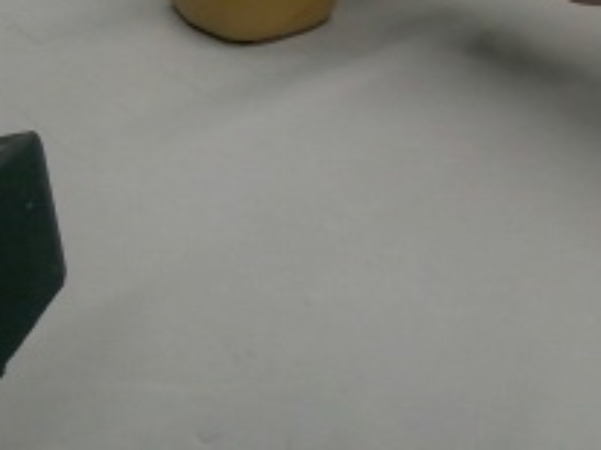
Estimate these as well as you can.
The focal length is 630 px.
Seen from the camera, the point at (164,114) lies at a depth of 24 cm.
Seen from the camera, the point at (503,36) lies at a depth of 33 cm.
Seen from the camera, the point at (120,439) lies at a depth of 14 cm.
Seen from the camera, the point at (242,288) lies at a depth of 18 cm.
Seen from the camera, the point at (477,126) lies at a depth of 26 cm.
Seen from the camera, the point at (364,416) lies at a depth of 15 cm.
